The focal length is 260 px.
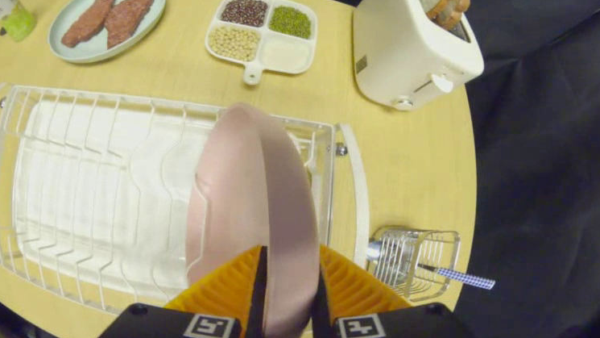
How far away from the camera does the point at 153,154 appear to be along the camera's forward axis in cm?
27.0

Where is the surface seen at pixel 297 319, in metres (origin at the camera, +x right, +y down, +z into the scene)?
(0.000, 0.069, 0.087)

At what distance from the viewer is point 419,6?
0.756 ft

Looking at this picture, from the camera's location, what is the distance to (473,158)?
0.470m

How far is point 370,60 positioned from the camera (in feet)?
1.053

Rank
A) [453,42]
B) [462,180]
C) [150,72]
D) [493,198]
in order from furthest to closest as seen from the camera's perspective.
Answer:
1. [493,198]
2. [462,180]
3. [150,72]
4. [453,42]

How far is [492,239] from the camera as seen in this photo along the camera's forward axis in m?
0.684

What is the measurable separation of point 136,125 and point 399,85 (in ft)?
1.130

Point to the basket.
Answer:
[419, 257]

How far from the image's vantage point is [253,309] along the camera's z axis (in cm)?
8.3

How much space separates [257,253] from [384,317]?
0.265 feet

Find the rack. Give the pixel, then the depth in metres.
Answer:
(89, 198), 0.232 metres

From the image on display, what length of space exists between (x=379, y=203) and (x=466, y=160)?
26.2 cm

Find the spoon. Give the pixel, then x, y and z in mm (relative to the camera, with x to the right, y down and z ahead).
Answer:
(459, 277), at (198, 159, 249)

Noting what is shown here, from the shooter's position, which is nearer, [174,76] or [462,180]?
[174,76]

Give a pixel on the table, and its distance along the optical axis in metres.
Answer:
(170,72), 0.294 metres

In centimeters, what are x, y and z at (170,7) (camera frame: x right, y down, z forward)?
(-21.6, -30.3, 30.9)

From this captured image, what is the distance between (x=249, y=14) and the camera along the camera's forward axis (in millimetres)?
340

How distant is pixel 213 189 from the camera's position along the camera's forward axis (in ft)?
0.755

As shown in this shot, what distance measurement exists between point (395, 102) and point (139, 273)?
43.6 cm

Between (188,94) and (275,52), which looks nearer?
(188,94)

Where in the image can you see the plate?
(249, 205)
